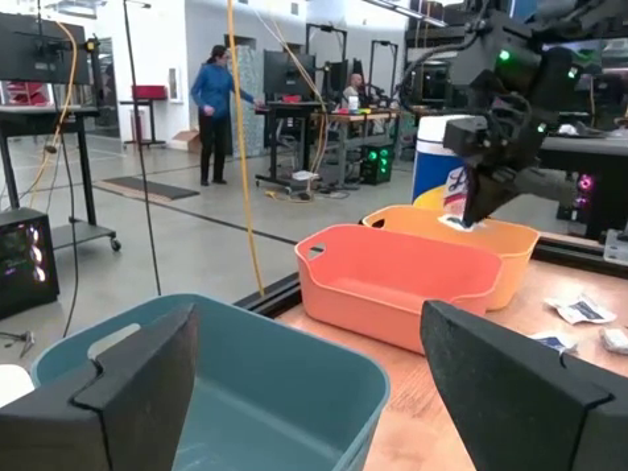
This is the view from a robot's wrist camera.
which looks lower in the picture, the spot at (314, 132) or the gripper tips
The gripper tips.
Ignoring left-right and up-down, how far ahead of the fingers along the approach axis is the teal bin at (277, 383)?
About 17.1 cm.
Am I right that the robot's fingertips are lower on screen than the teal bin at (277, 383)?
No.
